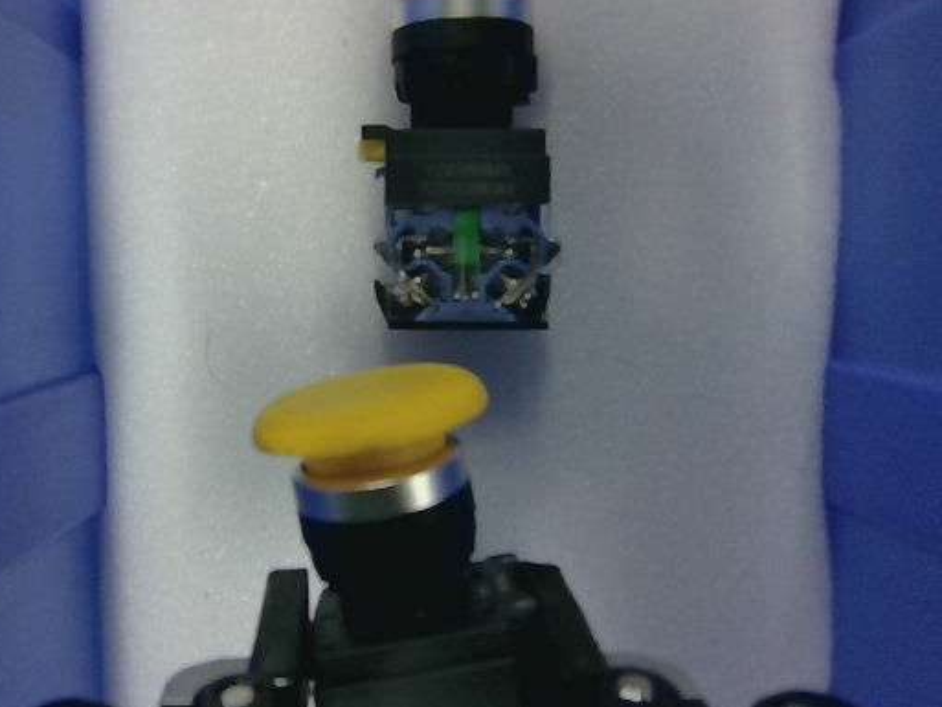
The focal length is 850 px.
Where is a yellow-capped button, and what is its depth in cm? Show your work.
Position in the image: (381, 419)
Opposite edges: (256, 442), (486, 404)
Apparent span = √((486 - 256)² + (442 - 404)²) = 233 px
Physical span ≈ 4.2 cm
Distance = focal length × physical span / apparent span = 850 × 4.2 / 233 = 15.3 cm
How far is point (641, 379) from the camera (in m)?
0.200
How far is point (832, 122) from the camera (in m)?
0.193
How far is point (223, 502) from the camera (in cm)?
20.4
